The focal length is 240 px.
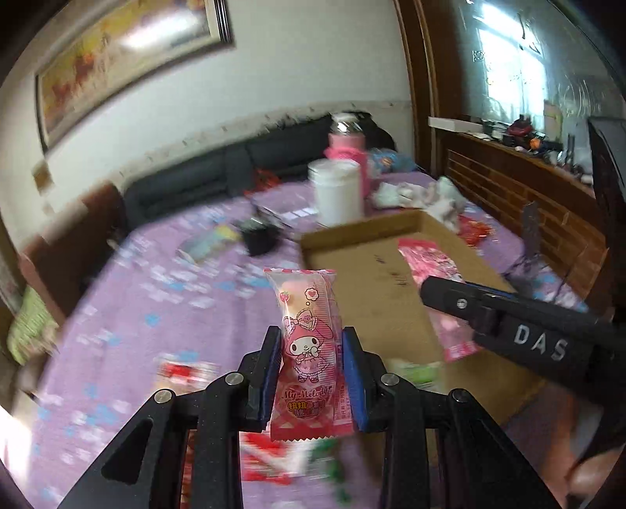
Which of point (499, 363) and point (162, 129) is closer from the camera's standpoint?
point (499, 363)

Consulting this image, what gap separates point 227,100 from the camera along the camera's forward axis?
121.4cm

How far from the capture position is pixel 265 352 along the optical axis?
3.70 inches

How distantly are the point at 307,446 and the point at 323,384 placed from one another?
0.290 feet

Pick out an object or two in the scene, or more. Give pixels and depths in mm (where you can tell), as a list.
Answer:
- clamped snack packets [309,352]: 103 mm
- window [509,74]
- tablecloth [129,298]: 349 mm

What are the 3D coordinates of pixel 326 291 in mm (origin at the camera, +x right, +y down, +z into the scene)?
(9, 11, 121)

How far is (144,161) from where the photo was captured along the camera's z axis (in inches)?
51.38

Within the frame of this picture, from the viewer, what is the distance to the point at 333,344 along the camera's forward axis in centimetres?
10.7

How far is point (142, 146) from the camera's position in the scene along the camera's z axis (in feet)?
4.07

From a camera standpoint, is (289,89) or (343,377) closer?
(343,377)

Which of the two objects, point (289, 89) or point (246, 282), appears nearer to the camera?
point (246, 282)

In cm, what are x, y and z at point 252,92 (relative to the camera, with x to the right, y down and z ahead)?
(-37.1, -114.6, 121.6)

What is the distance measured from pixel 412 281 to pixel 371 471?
0.22 meters

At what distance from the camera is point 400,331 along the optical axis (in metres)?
0.23

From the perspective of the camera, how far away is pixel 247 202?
0.57 m

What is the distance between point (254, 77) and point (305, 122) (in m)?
0.48

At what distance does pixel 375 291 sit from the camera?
10.83 inches

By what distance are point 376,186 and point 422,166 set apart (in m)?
1.19
